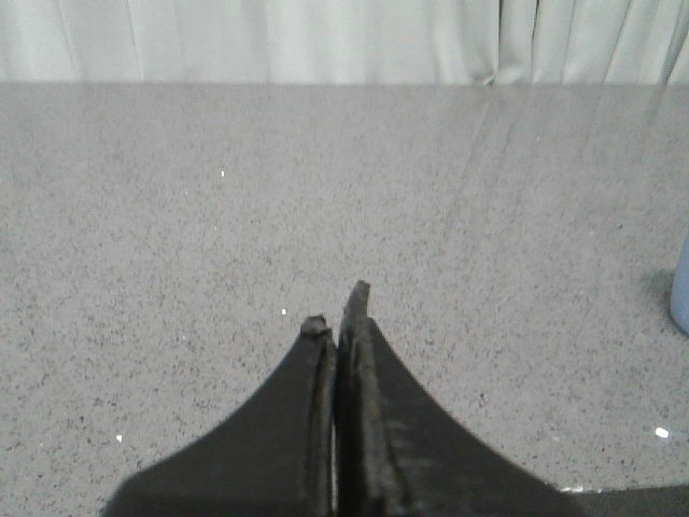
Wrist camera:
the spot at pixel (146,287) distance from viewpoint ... 41.0 cm
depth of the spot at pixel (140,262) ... 43.5 cm
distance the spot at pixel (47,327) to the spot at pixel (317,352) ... 34.3 cm
